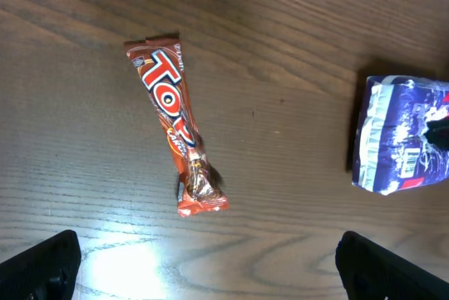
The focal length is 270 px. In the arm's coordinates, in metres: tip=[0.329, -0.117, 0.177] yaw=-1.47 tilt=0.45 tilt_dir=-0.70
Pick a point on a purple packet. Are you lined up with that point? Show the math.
Purple packet: pixel (400, 162)
Going straight down, the gripper lands at: (146, 157)
Gap right in the image ≈ 0.278 m
Gap up in the image ≈ -0.009 m
Image right, in the arm's axes = (cos(yaw), sin(yaw)) = (cos(-1.47), sin(-1.47)) = (0.101, -0.995)
Image up, in the arm's axes = (-sin(yaw), cos(yaw)) = (0.995, 0.101)
Move = gap right × image right + gap up × image up = 0.278 × (0.101, -0.995) + (-0.009) × (0.995, 0.101) = (0.019, -0.278) m
New position = tip + move = (0.329, -0.117) + (0.019, -0.278) = (0.348, -0.395) m
Length of the move = √(0.019² + (-0.278)²) = 0.279 m
Lined up (within 0.02 m)? 0.279 ≥ 0.02, so no
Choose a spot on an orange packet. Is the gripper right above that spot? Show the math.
Orange packet: pixel (154, 54)
Going straight down, the gripper lands at: (146, 157)
Gap right in the image ≈ 0.005 m
Gap up in the image ≈ 0.094 m
Image right, in the arm's axes = (cos(yaw), sin(yaw)) = (cos(-1.47), sin(-1.47)) = (0.101, -0.995)
Image up, in the arm's axes = (-sin(yaw), cos(yaw)) = (0.995, 0.101)
Move = gap right × image right + gap up × image up = 0.005 × (0.101, -0.995) + 0.094 × (0.995, 0.101) = (0.094, 0.005) m
New position = tip + move = (0.329, -0.117) + (0.094, 0.005) = (0.423, -0.112) m
Length of the move = √(0.094² + 0.005²) = 0.094 m
Lined up (within 0.02 m)? 0.094 ≥ 0.02, so no
